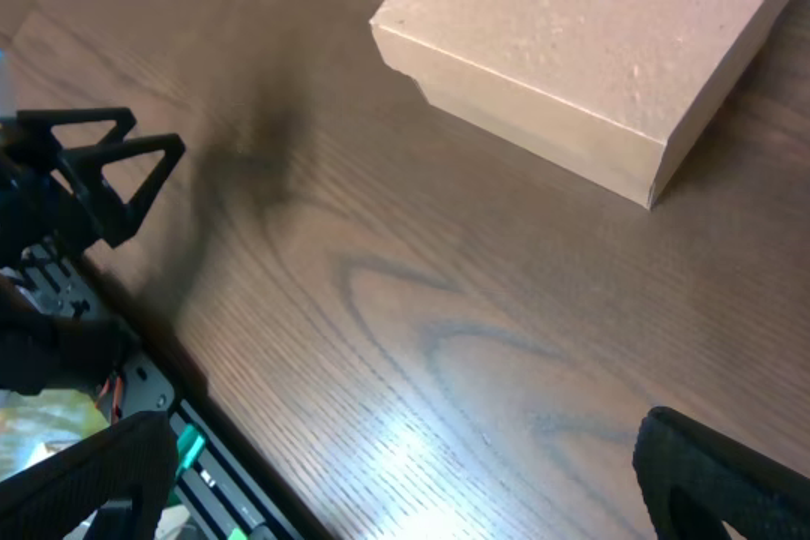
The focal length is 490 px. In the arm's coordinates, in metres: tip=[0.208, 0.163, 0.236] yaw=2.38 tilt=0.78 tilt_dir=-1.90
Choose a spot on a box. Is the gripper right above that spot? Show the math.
Box: at (594, 80)
Going straight down, the gripper lands at: (549, 416)
Error right in the picture ≈ 0.045 m
Error up in the picture ≈ 0.164 m
Picture right, in the arm's axes = (cos(yaw), sin(yaw)) = (cos(2.38), sin(2.38)) = (-0.724, 0.690)
Picture up, in the arm's axes = (-sin(yaw), cos(yaw)) = (-0.690, -0.724)
Move = error right · picture right + error up · picture up = 0.045 · (-0.724, 0.690) + 0.164 · (-0.690, -0.724) = (-0.146, -0.088) m
Goal = tip + move = (0.208, 0.163) + (-0.146, -0.088) = (0.062, 0.075) m
Length of the move = √((-0.146)² + (-0.088)²) = 0.170 m
Lined up (within 0.02 m)? 0.170 ≥ 0.02, so no
